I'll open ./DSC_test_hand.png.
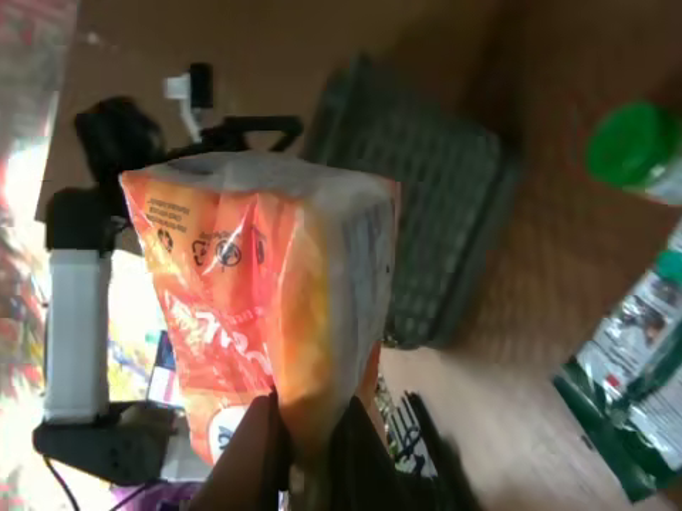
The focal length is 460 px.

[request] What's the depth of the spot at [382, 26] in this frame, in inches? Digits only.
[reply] 36.4
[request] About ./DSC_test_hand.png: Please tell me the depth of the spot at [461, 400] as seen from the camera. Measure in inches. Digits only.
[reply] 25.5
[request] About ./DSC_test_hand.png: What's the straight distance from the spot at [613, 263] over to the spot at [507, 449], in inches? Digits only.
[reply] 9.2
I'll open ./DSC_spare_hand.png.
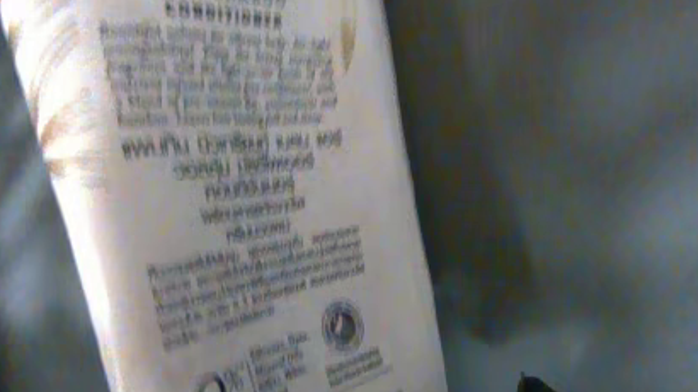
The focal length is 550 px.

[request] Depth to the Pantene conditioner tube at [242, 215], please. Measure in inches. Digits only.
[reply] 2.8
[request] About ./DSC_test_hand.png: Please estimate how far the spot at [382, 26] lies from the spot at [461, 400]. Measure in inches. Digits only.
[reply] 28.2
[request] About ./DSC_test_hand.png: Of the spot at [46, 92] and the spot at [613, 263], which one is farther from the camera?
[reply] spot at [46, 92]
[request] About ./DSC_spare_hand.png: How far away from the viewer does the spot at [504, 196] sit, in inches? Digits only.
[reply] 4.2
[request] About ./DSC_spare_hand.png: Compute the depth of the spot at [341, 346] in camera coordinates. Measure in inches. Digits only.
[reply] 3.0
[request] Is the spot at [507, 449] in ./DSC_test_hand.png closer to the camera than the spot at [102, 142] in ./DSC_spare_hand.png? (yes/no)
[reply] No
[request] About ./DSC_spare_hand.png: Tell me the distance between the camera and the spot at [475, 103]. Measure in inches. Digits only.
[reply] 4.2
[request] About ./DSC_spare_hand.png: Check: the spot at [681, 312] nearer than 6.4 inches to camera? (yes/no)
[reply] Yes
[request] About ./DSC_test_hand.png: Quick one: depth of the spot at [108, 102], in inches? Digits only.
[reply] 18.5
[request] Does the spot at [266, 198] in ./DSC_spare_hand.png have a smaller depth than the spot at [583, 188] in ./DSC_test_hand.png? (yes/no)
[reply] Yes
